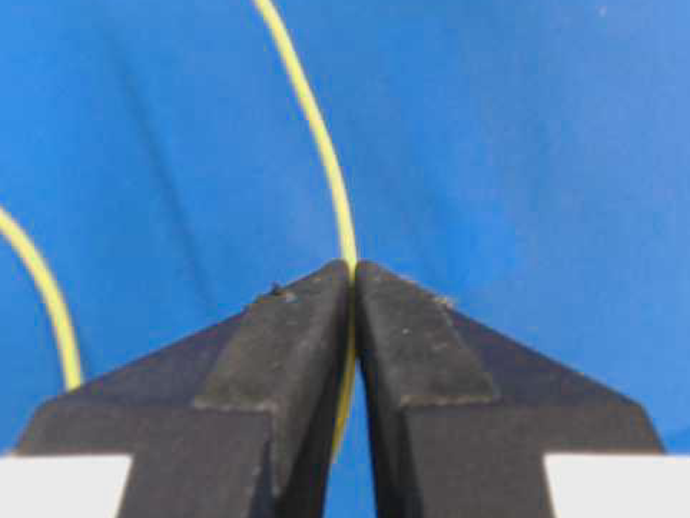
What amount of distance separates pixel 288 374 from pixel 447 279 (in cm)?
14.6

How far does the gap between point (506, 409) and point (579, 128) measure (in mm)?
175

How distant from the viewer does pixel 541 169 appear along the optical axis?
0.780 feet

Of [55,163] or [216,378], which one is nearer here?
[216,378]

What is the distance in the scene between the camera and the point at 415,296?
0.423 ft

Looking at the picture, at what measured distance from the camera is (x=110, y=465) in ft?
0.23

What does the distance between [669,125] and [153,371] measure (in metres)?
0.19

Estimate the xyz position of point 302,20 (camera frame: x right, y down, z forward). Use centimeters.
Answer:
(-1.1, -6.1, 23.4)

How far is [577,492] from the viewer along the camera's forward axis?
0.227ft

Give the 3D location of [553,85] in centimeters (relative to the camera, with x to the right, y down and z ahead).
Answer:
(5.5, -4.6, 24.0)

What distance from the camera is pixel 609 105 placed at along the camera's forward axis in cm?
24.1

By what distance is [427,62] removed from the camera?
23.7 cm

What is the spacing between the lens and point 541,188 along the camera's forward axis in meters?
0.24

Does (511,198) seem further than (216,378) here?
Yes

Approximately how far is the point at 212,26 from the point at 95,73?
0.03 meters

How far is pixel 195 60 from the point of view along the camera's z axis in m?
0.23

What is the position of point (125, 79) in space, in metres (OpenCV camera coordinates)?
(-0.055, -0.045, 0.228)

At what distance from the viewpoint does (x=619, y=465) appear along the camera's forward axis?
7.1 cm

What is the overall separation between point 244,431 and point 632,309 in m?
0.18

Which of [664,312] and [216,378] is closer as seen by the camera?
[216,378]

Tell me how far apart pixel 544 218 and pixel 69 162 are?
121 mm
